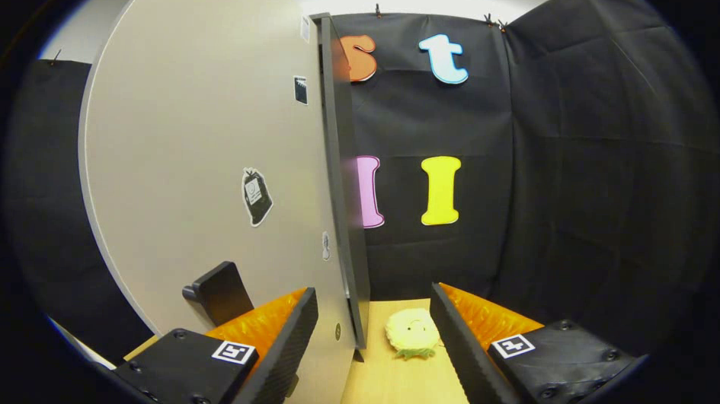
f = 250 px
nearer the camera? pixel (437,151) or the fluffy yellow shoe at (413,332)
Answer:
the fluffy yellow shoe at (413,332)
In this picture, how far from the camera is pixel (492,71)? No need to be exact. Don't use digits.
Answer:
seventy-four centimetres
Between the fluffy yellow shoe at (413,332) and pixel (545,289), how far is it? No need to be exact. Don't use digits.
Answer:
fifty-four centimetres
